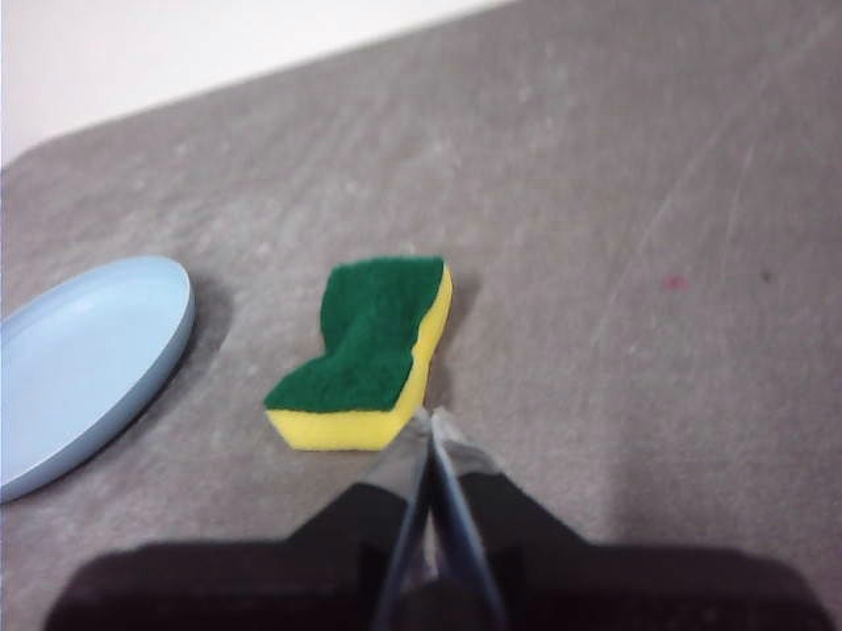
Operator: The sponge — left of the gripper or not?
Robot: Yep
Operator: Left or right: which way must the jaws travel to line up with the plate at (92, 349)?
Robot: Left
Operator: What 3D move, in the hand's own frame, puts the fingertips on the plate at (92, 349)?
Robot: Left: 22.7 centimetres, down: 9.5 centimetres and forward: 25.1 centimetres
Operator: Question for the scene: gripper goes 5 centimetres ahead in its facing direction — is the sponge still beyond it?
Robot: Yep
